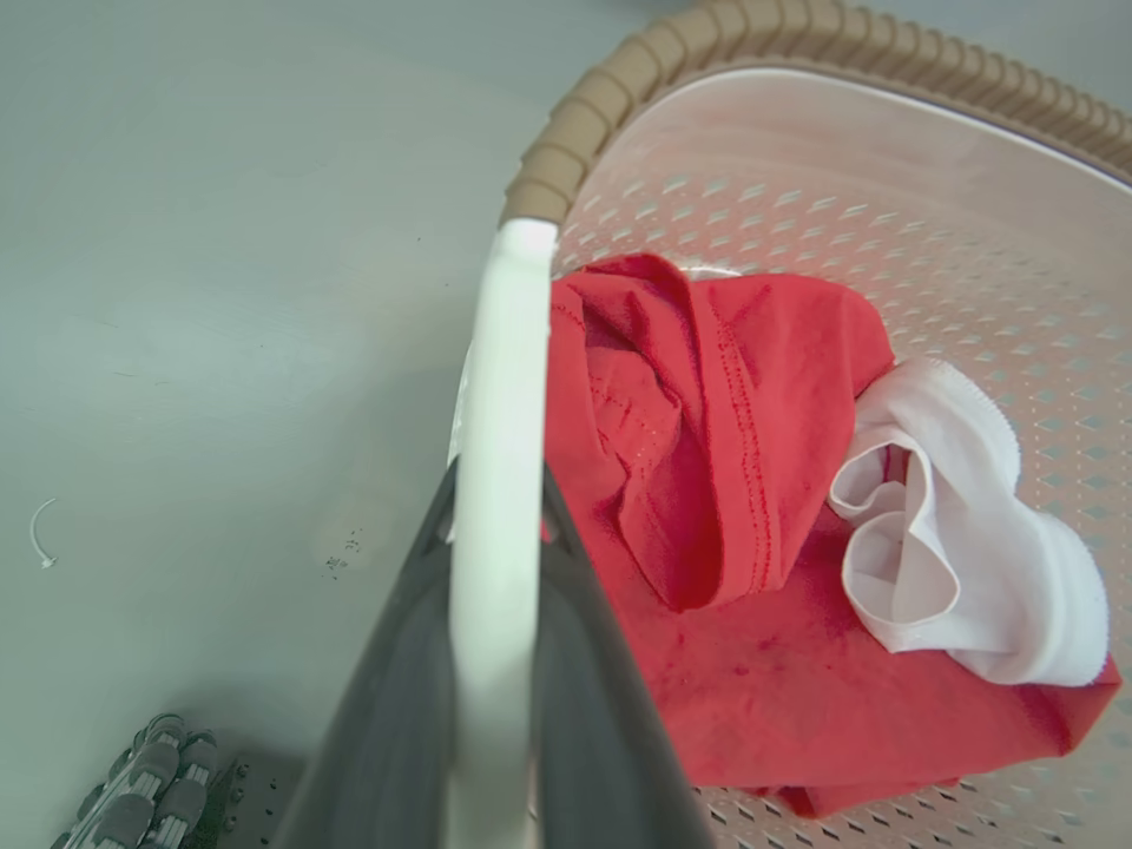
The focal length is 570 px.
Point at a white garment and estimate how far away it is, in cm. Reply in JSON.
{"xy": [961, 565], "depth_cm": 18.0}
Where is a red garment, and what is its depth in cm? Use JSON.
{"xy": [713, 493], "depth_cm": 16.7}
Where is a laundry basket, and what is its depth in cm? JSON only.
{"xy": [916, 178], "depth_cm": 16.0}
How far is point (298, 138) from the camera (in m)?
0.341
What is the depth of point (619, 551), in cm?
17.6
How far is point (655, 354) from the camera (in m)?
0.164
